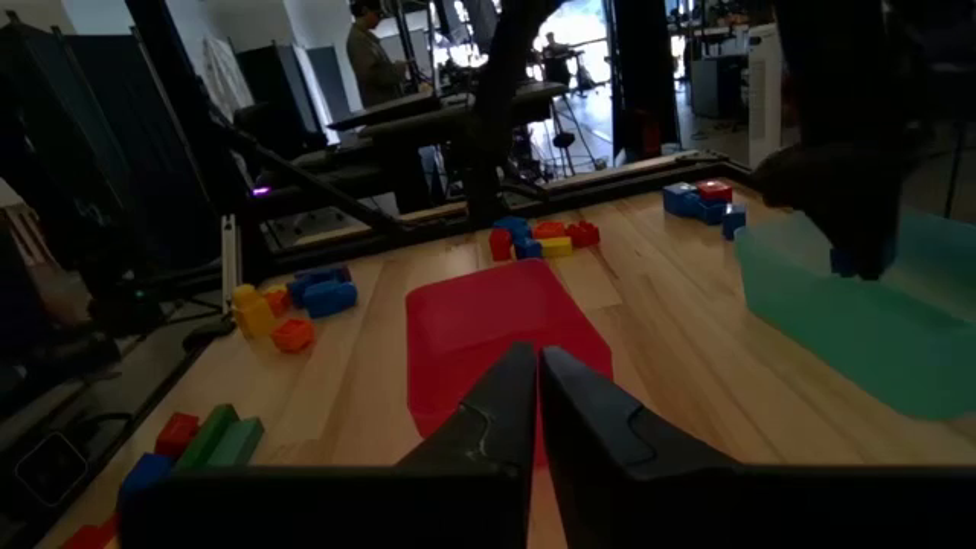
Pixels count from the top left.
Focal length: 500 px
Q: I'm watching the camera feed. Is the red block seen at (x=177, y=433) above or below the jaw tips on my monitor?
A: below
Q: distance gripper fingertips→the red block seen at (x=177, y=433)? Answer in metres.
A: 0.387 m
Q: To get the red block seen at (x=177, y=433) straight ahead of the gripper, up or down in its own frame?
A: down
